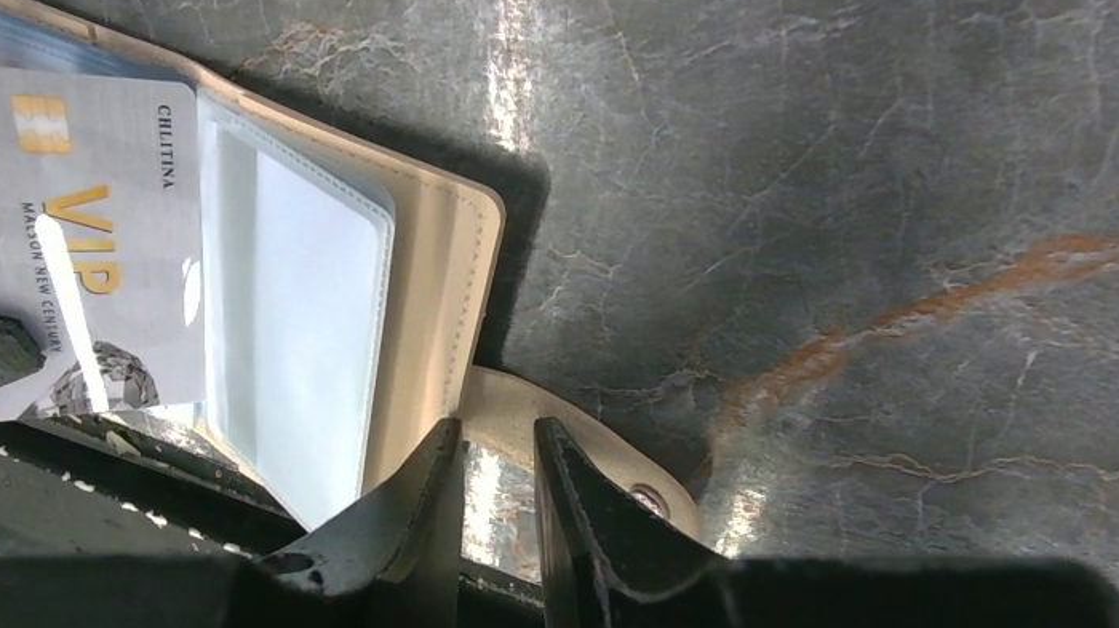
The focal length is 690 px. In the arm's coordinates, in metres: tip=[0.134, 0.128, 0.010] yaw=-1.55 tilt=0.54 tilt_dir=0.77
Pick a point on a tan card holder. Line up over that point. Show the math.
Tan card holder: at (449, 210)
Going straight down, the gripper lands at: (507, 421)
Gap right in the image: about -0.010 m
Gap up in the image: about 0.047 m
Image right, in the arm's axes = (cos(yaw), sin(yaw)) = (cos(-1.55), sin(-1.55)) = (0.021, -1.000)
Image up, in the arm's axes = (-sin(yaw), cos(yaw)) = (1.000, 0.021)
Move = gap right * image right + gap up * image up = -0.010 * (0.021, -1.000) + 0.047 * (1.000, 0.021) = (0.047, 0.011) m
New position = tip + move = (0.134, 0.128) + (0.047, 0.011) = (0.181, 0.139) m
Distance to move = sqrt(0.047^2 + 0.011^2) = 0.048 m
Lined up before the move (within 0.02 m)? 0.048 >= 0.02, so no
